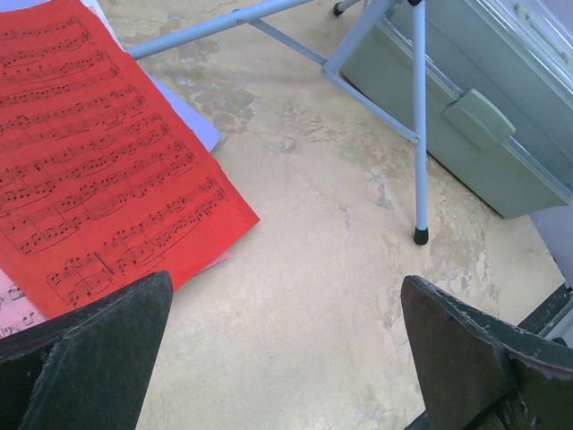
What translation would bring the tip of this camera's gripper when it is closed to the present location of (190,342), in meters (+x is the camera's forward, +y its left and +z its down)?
(0.200, 0.086, 0.089)

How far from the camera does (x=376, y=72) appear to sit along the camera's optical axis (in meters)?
0.573

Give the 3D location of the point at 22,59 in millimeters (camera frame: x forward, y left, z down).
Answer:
(350, 233, -137)

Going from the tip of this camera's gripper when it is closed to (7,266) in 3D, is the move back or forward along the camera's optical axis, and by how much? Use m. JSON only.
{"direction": "forward", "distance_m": 0.121}

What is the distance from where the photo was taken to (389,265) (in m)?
0.497

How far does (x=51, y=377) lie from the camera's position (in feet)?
0.258

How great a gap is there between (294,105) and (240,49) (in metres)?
0.105

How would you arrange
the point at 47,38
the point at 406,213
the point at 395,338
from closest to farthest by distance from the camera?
the point at 47,38, the point at 395,338, the point at 406,213

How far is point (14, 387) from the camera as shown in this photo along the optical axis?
0.069m

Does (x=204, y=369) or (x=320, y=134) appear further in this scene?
(x=320, y=134)

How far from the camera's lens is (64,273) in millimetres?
288

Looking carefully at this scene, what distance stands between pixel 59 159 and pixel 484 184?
23.49 inches

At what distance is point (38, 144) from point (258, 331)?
0.826ft

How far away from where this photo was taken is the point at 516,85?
50.3 centimetres

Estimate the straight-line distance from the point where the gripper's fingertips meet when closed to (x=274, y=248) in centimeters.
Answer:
28.2

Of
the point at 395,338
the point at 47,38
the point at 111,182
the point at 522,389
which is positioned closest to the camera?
the point at 522,389

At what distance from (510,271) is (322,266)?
1.209 ft

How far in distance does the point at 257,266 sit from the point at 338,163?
0.663 ft

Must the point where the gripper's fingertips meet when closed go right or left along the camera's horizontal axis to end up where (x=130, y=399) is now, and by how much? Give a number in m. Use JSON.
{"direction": "left", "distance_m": 0.045}

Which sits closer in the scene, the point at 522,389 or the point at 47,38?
the point at 522,389

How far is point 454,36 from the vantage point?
49.4 centimetres

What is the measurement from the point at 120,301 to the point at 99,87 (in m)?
0.335

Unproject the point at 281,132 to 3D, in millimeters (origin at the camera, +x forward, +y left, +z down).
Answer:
(505, 6, -108)

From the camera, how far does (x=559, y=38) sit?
1.755 ft

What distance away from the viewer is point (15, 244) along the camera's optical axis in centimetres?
27.8

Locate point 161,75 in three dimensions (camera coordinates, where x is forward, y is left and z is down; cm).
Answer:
(45.3, 14.4, -16.1)

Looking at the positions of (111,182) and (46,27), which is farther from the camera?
(46,27)
